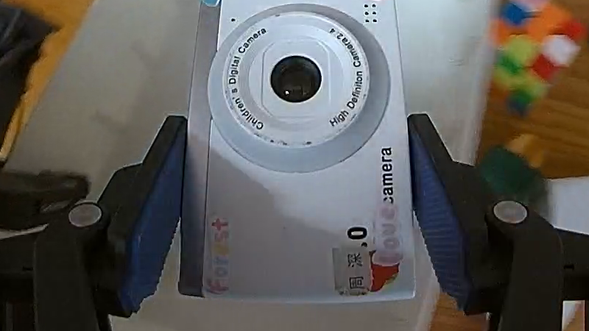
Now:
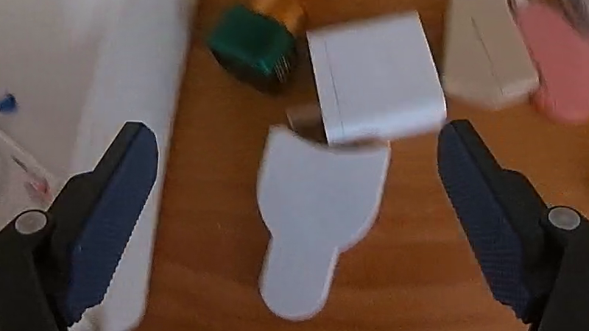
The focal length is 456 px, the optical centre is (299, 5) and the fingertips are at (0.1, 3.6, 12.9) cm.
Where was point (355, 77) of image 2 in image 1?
[581, 221]
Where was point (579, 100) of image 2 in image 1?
out of view
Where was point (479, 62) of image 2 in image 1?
out of view
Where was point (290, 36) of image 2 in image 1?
[541, 181]
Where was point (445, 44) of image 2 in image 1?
out of view
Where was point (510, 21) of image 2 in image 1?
out of view
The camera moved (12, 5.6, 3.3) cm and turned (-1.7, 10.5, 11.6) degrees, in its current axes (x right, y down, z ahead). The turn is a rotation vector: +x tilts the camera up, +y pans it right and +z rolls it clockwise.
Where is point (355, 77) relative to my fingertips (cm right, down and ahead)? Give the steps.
Same point in image 1: (581, 221)
Lens distortion: too large to triangulate
Estimated depth ≈ 20.9 cm
Right of the camera = (x - centre x) · depth / focal length = (355 - 299) · 20.9 / 456 = 2.6 cm
Down from the camera = (y - centre y) · depth / focal length = (77 - 5) · 20.9 / 456 = 3.3 cm
Offset = (right, down, depth) - fingertips = (2.6, 3.3, 20.9) - (0.1, 3.6, 12.9) = (2.5, -0.3, 8.0) cm
Between the fingers? no
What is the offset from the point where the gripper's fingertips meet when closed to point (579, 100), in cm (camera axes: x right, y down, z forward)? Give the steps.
Same point in image 1: out of view, so can't triangulate
Estimated depth ≈ 20.1 cm
Right of the camera ≈ 14.6 cm
Down from the camera ≈ 4.9 cm
Offset = (right, down, depth) - fingertips = (14.6, 4.9, 20.1) - (0.1, 3.6, 12.9) = (14.5, 1.3, 7.2) cm
Between the fingers? no
